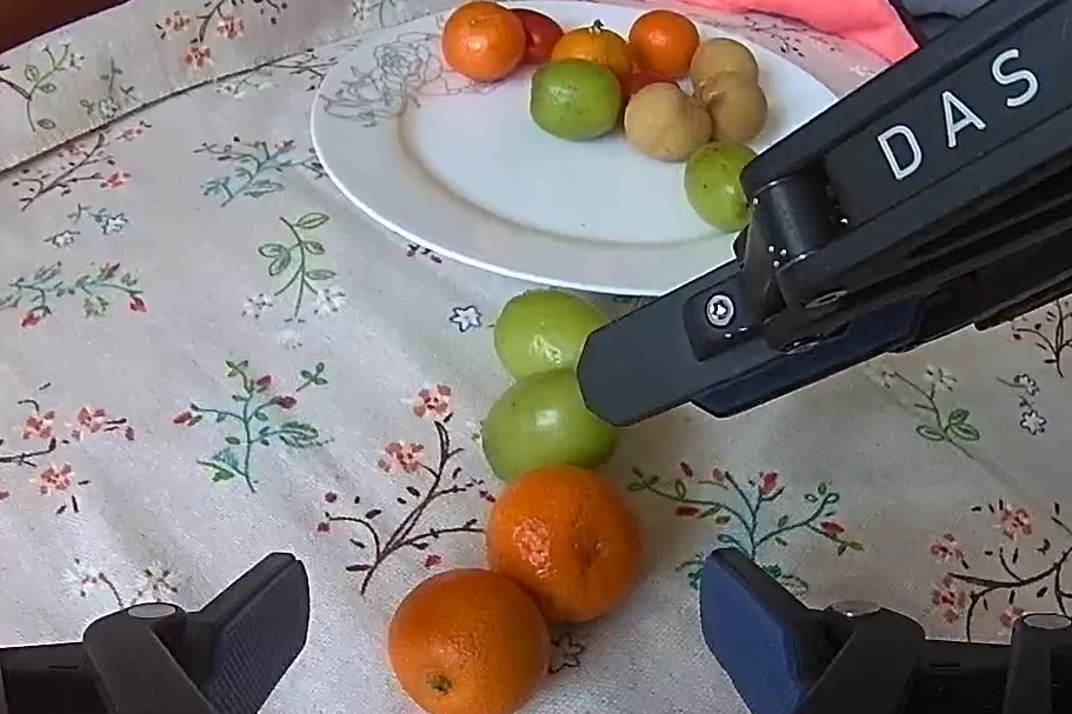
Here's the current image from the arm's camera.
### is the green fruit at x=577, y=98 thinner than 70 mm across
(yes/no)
Yes

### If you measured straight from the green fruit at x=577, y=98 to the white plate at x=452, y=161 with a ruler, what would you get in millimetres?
It's about 48 mm.

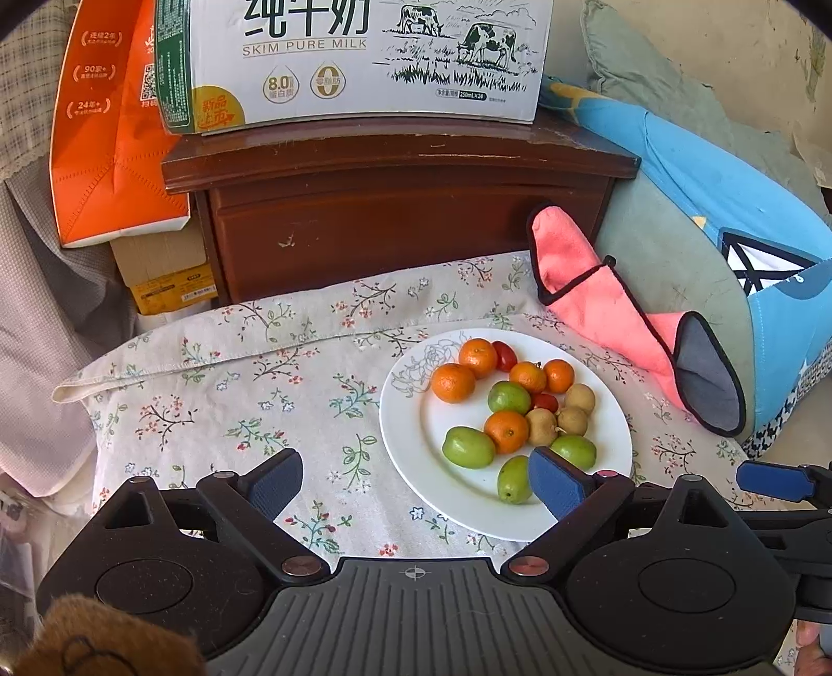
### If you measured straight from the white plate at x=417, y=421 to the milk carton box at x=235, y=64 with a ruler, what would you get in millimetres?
It's about 329 mm.

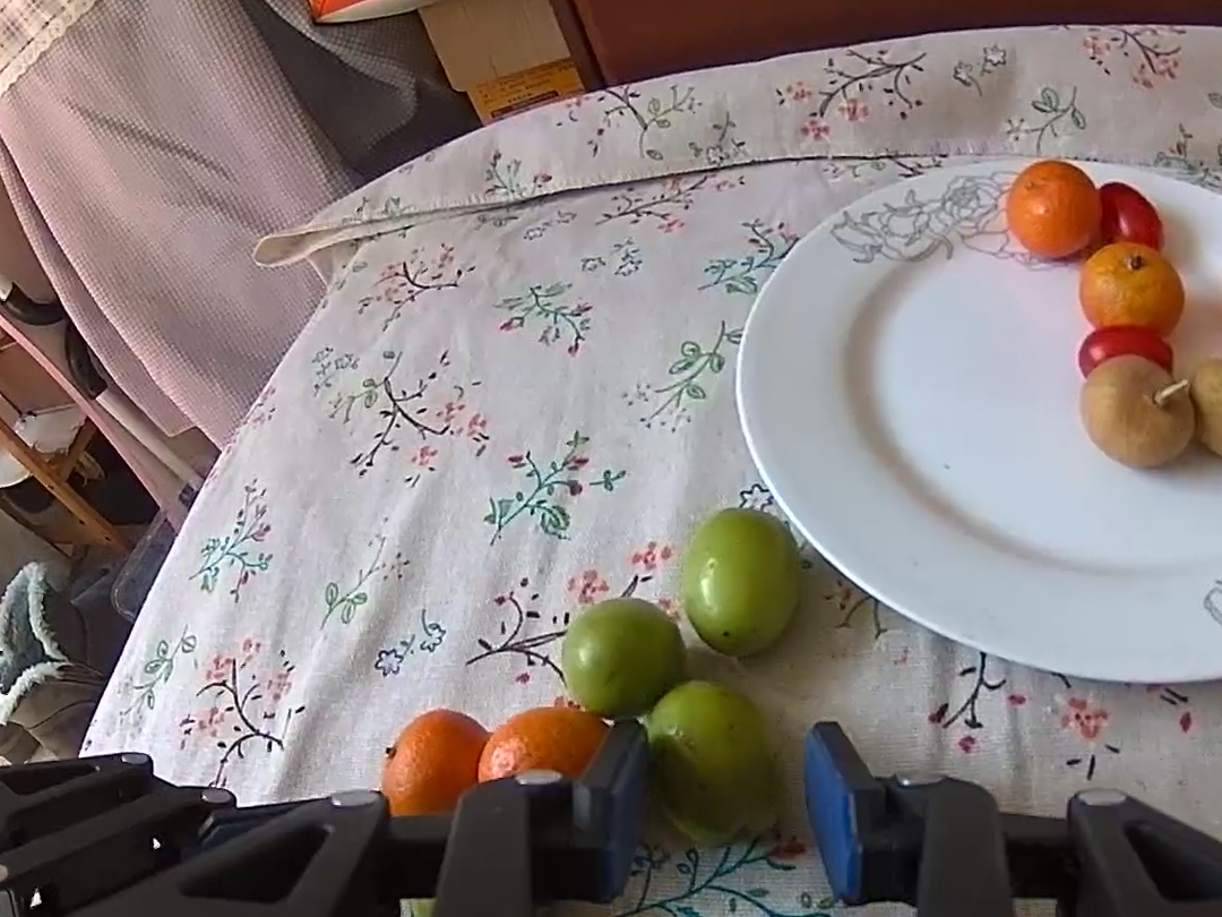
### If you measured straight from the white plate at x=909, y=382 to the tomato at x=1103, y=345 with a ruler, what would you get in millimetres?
It's about 56 mm.

